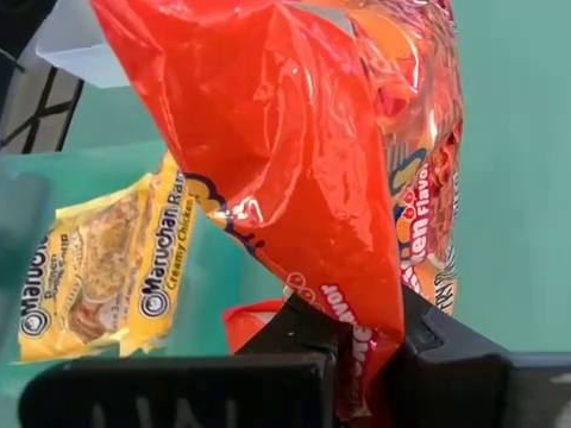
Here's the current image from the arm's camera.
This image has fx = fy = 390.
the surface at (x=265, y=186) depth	0.064 meters
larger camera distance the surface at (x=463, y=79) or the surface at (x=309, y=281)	the surface at (x=463, y=79)
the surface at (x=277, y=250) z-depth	0.067 meters
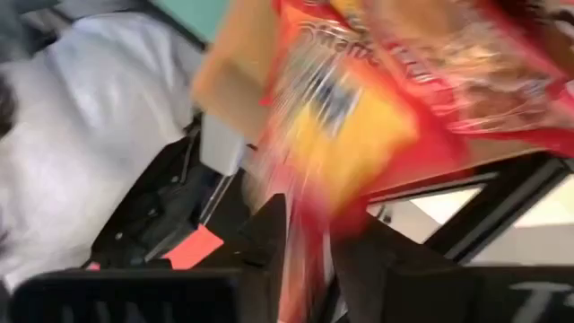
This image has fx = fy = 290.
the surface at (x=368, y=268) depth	0.075 meters
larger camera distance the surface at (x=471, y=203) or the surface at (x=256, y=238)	the surface at (x=471, y=203)
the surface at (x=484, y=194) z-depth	0.183 meters
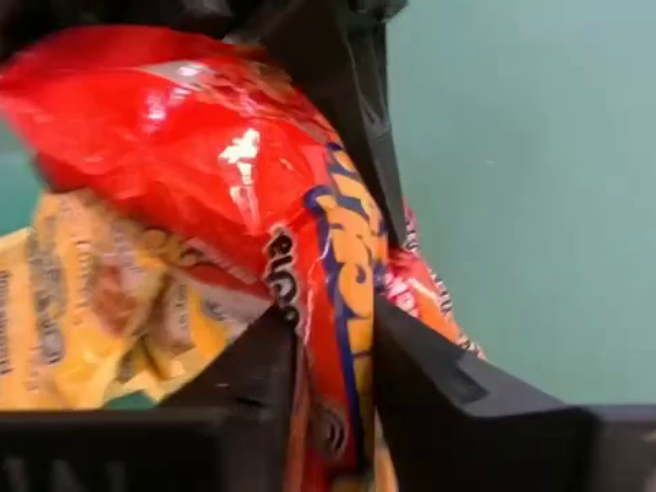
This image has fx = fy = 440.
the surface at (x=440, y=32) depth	0.315 meters
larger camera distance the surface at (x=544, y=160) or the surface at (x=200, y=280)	the surface at (x=544, y=160)
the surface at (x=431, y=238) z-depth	0.265 meters
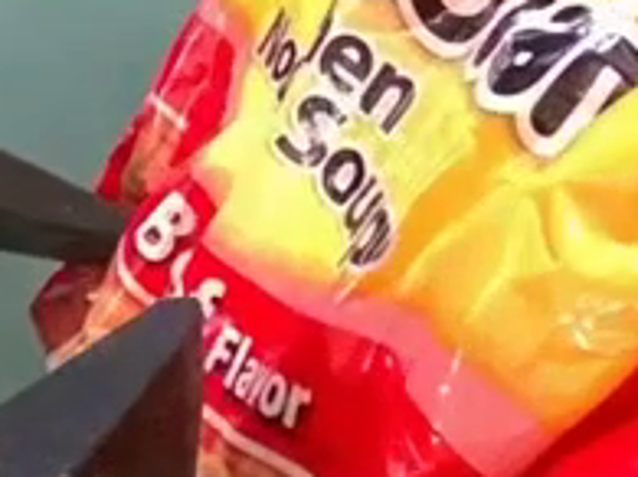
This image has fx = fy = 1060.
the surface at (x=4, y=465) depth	0.072 meters
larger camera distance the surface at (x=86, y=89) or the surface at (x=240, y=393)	the surface at (x=86, y=89)
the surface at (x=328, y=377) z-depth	0.106 meters
